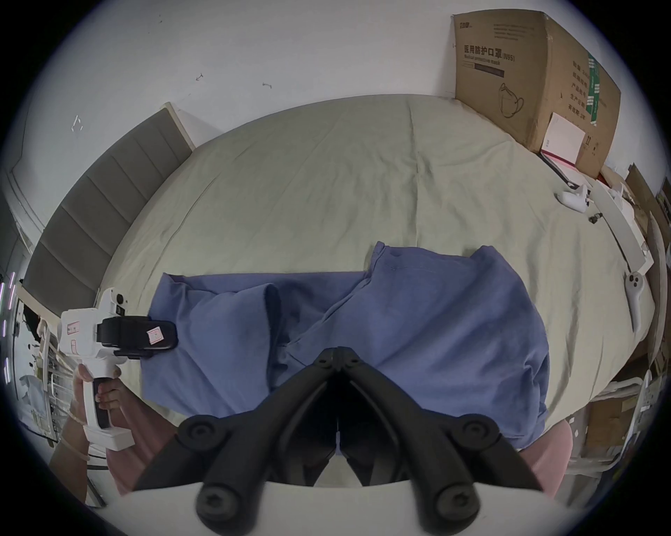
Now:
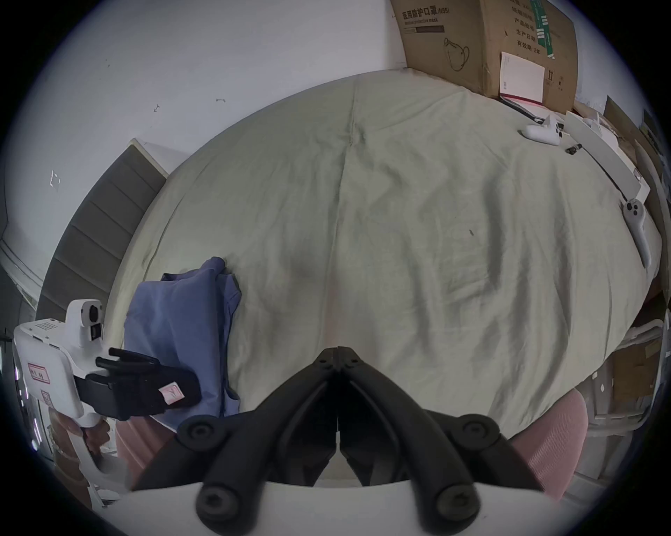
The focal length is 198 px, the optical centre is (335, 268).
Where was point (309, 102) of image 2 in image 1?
[362, 112]
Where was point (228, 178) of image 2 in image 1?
[278, 170]
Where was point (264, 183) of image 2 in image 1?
[326, 187]
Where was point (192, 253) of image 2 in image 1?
[233, 242]
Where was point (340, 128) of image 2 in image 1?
[404, 152]
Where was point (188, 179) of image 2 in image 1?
[222, 158]
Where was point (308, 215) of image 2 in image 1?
[382, 238]
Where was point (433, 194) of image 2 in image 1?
[491, 245]
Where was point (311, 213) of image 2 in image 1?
[385, 236]
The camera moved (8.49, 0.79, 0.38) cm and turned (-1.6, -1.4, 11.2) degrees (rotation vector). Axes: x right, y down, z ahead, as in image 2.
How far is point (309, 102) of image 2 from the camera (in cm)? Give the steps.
In image 1: (362, 112)
Lens distortion: too large to triangulate
Depth: about 49.7 cm
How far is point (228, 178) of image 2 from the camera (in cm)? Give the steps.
In image 1: (278, 170)
Lens distortion: too large to triangulate
Depth: about 36.6 cm
